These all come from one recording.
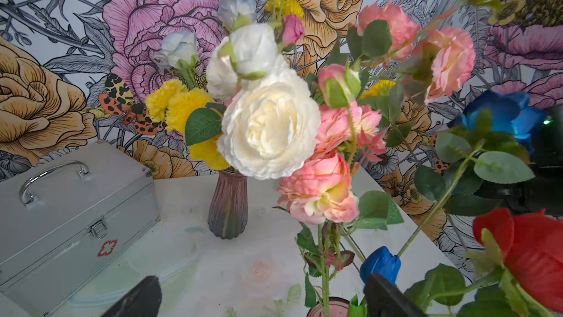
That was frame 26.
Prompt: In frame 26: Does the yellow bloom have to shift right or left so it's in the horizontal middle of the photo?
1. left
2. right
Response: 2

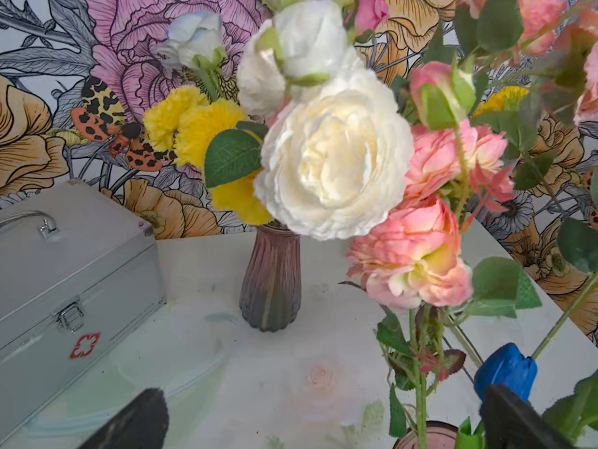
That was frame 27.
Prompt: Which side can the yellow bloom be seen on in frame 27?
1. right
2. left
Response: 2

